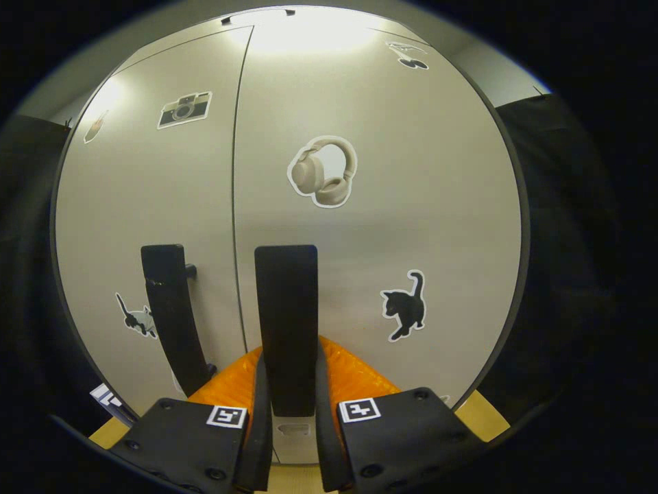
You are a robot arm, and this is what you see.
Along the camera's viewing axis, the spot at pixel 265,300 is 0.105 meters out.
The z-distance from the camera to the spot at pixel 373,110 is 0.142 meters.
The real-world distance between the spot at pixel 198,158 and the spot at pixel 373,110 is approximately 0.144 meters.
